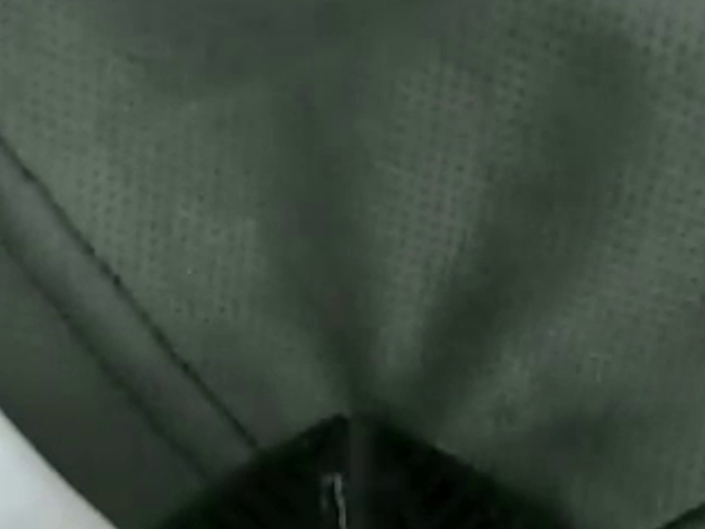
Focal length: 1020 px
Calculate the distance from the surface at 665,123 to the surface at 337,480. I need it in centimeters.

Approximately 5.3cm.

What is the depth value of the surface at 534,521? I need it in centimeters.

Approximately 10.0cm.

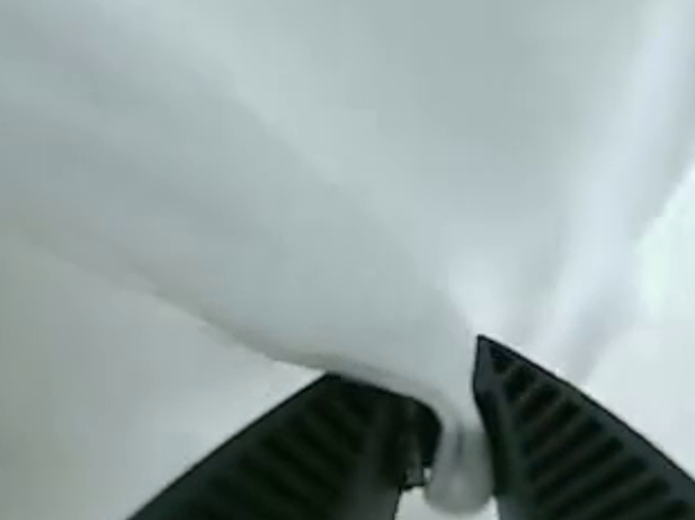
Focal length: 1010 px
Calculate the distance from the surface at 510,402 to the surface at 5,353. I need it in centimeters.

Approximately 8.4cm.

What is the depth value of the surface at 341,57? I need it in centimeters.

Approximately 14.1cm.

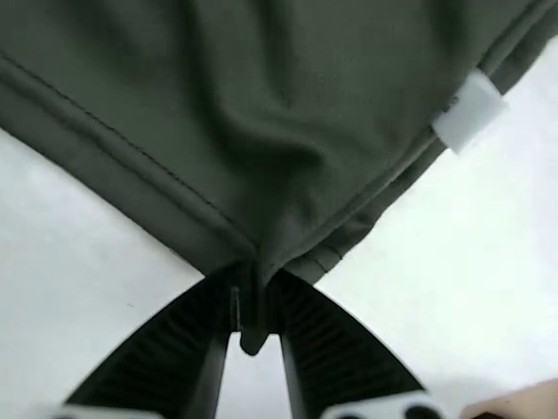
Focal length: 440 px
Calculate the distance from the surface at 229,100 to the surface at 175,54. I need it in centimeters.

Approximately 2.1cm.

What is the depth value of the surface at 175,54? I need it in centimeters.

Approximately 13.4cm.

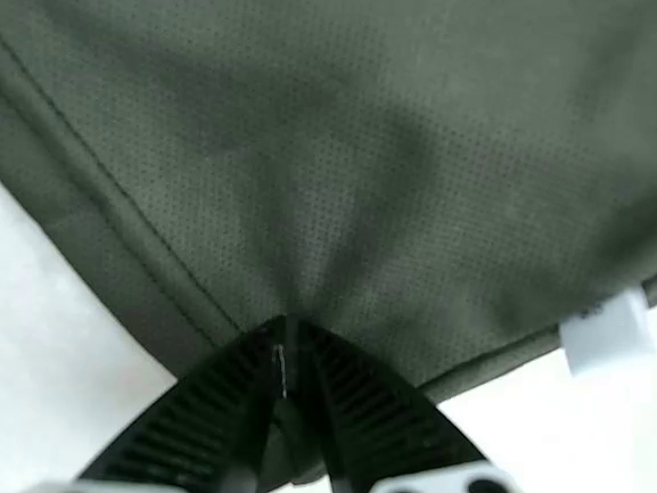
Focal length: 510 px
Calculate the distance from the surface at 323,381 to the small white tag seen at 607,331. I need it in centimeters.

Approximately 6.7cm.

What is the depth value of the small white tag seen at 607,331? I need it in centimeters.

Approximately 11.7cm.

